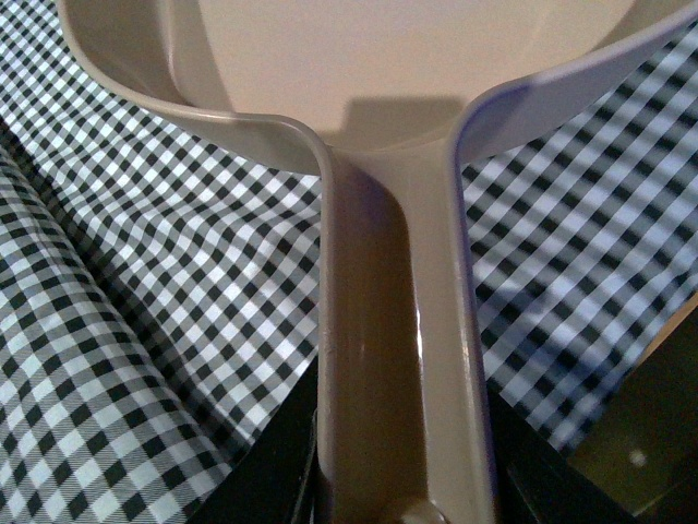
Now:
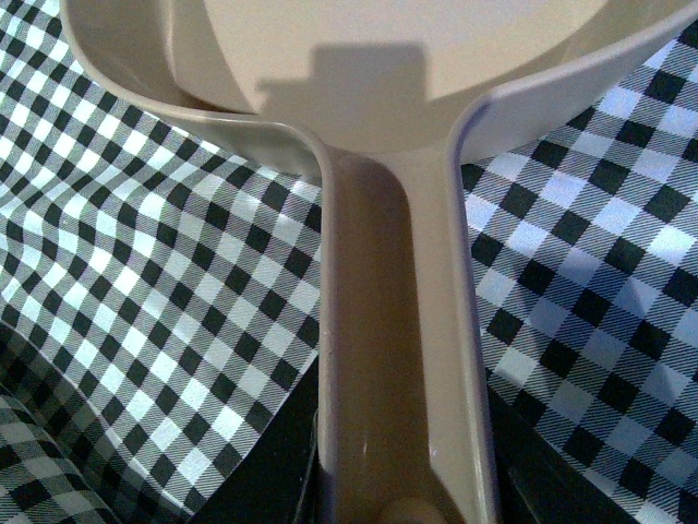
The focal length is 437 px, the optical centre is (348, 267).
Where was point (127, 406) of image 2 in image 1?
[201, 351]
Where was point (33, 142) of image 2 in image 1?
[170, 175]
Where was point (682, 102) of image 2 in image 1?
[554, 235]
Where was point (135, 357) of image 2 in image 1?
[213, 322]
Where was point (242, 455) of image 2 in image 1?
[270, 391]
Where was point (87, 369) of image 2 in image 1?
[179, 324]
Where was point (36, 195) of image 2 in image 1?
[168, 210]
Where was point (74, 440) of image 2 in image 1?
[163, 366]
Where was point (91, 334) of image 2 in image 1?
[186, 303]
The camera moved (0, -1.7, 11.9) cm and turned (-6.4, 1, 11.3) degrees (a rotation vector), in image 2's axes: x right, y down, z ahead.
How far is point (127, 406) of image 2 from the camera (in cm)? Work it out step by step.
Match in image 1: (201, 351)
Lens distortion: small
Corrected for the turn = (201, 351) rotated by (6.4, -1, -11.3) degrees = (210, 329)
Parallax in x = 210 - 127 = 83 px
Pixels from centre = 210 - 348 = -138 px
Depth = (focal length * move right - pixels from centre * move ahead) / parallax = (437 * 0 - (-138) * 11.9) / 83 = (0 - (-1642.2)) / 83 = 1642.2 / 83 = 19.8 cm
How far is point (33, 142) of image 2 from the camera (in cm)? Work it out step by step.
Match in image 1: (170, 175)
Lens distortion: small
Corrected for the turn = (170, 175) rotated by (6.4, -1, -11.3) degrees = (136, 161)
Parallax in x = 136 - 33 = 103 px
Pixels from centre = 136 - 348 = -212 px
Depth = (focal length * move right - pixels from centre * move ahead) / parallax = (437 * 0 - (-212) * 11.9) / 103 = (0 - (-2522.8)) / 103 = 2522.8 / 103 = 24.5 cm
